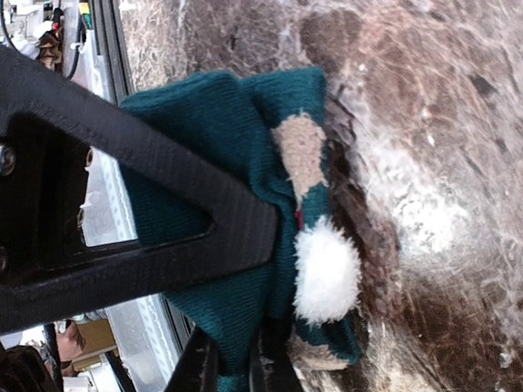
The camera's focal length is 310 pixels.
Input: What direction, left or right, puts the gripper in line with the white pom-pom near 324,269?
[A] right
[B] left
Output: [A]
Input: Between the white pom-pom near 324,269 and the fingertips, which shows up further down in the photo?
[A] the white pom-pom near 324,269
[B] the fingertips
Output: [B]
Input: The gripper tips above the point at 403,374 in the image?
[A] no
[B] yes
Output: [B]
